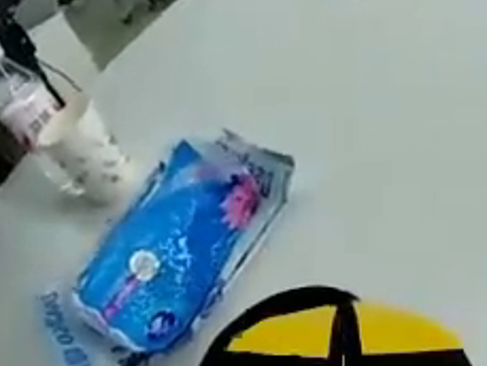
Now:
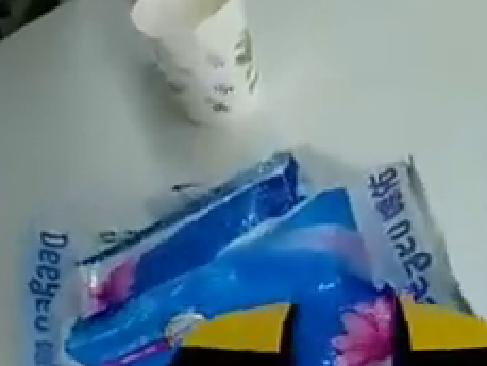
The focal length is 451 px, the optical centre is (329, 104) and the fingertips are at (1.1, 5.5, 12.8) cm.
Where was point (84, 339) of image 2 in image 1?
[84, 293]
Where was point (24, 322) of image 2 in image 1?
[48, 343]
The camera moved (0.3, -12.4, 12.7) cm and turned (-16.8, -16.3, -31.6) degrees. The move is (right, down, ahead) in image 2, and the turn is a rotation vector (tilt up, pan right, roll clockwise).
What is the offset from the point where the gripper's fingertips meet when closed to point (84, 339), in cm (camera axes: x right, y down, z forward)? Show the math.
Match in image 1: (84, 293)
Lens distortion: too large to triangulate
Depth: about 14.0 cm
Right of the camera: about -9.7 cm
Down from the camera: about 9.3 cm
From the fingertips = (right, down, depth) - fingertips = (-9.7, 9.3, 14.0) - (1.1, 5.5, 12.8) = (-10.8, 3.8, 1.2) cm
If I closed now, would that point be between the fingertips? no
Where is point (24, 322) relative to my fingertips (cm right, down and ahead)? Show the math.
Match in image 1: (48, 343)
Lens distortion: too large to triangulate
Depth: about 16.3 cm
Right of the camera: about -14.9 cm
Down from the camera: about 10.7 cm
From the fingertips = (right, down, depth) - fingertips = (-14.9, 10.7, 16.3) - (1.1, 5.5, 12.8) = (-16.0, 5.2, 3.5) cm
If I closed now, would that point be between the fingertips? no
